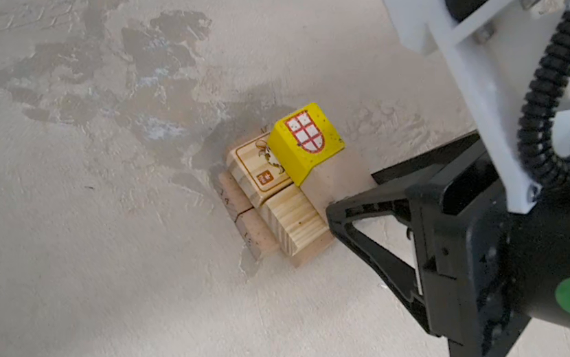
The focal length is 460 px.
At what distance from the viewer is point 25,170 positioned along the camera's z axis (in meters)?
0.27

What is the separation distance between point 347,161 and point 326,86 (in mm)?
114

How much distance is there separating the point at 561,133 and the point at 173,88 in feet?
0.76

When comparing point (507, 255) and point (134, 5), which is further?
point (134, 5)

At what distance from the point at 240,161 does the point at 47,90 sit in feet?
0.39

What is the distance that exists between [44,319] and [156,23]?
184 millimetres

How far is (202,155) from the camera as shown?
0.30m

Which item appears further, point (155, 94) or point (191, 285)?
point (155, 94)

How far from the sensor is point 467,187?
0.16 m

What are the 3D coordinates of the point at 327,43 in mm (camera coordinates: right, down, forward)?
(35, -92, 366)

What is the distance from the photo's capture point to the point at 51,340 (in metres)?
0.23

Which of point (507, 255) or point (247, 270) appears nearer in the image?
point (507, 255)

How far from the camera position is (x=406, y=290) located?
195 mm

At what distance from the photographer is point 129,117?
0.974 feet

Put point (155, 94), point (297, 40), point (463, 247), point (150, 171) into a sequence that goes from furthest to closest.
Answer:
point (297, 40) > point (155, 94) > point (150, 171) > point (463, 247)

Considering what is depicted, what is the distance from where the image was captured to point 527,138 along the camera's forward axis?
0.14 meters

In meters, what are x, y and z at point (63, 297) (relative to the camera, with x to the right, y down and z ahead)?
(-0.108, 0.058, 0.245)

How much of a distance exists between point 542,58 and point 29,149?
0.828 feet

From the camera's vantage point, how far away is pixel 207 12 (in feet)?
1.14

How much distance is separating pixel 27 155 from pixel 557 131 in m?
0.26

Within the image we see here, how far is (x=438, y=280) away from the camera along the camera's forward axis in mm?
150

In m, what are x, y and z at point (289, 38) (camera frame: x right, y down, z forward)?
(0.006, -0.091, 0.357)

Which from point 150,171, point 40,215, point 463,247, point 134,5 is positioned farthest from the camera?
point 134,5
